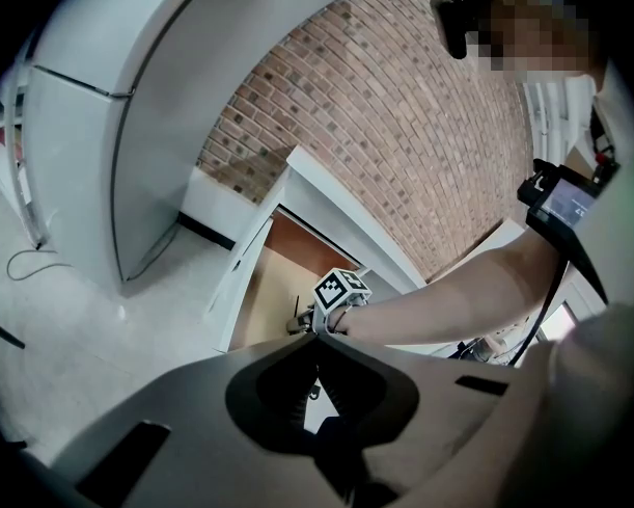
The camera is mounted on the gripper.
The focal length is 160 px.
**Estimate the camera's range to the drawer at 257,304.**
32.5 cm

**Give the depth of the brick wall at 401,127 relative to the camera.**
63.1 cm

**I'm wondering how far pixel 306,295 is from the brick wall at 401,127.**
93.0 cm

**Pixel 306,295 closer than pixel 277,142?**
Yes

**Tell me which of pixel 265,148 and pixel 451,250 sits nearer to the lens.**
Pixel 265,148

